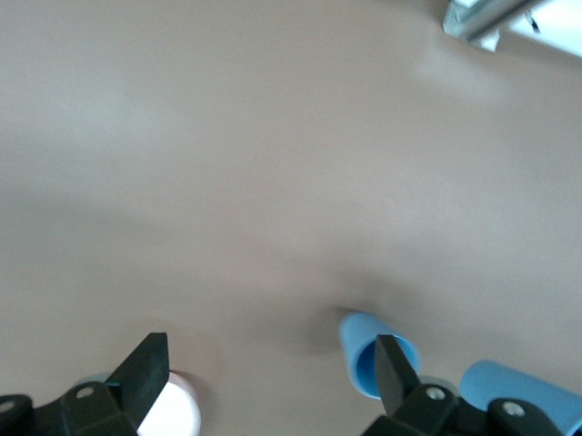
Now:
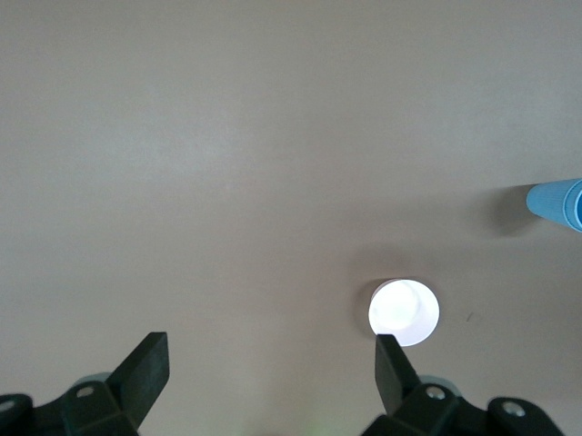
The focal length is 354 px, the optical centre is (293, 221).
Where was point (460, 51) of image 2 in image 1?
[325, 133]
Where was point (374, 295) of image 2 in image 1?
hidden
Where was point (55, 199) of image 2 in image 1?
out of view
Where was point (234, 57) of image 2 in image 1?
[41, 26]
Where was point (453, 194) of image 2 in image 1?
[267, 294]
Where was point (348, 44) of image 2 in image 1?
[197, 71]
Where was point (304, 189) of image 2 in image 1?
[84, 226]
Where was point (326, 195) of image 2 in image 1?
[110, 243]
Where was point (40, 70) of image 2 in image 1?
out of view
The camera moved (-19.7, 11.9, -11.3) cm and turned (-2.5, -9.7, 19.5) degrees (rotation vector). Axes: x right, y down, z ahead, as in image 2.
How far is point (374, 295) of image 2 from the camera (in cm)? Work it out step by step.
Match in image 1: hidden, so can't triangulate
Depth by eye ≈ 61.5 cm
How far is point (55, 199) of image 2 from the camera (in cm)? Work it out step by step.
Match in image 1: out of view, so can't triangulate
Depth by eye ≈ 62.1 cm
